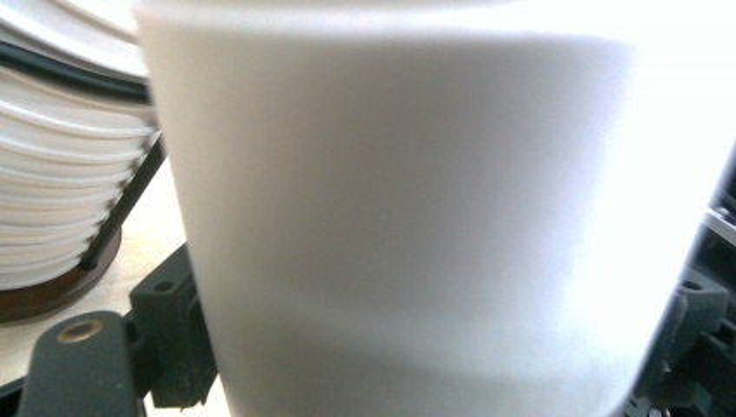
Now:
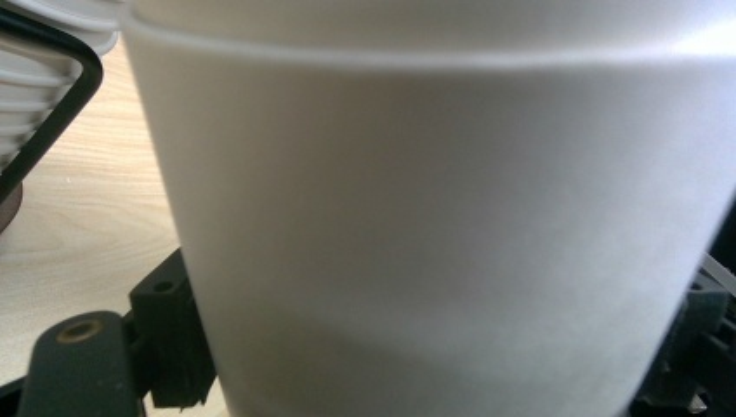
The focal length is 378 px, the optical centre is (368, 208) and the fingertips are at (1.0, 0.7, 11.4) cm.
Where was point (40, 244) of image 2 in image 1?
[140, 271]
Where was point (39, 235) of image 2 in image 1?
[138, 263]
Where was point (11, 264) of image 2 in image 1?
[120, 291]
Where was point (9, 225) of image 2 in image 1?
[114, 260]
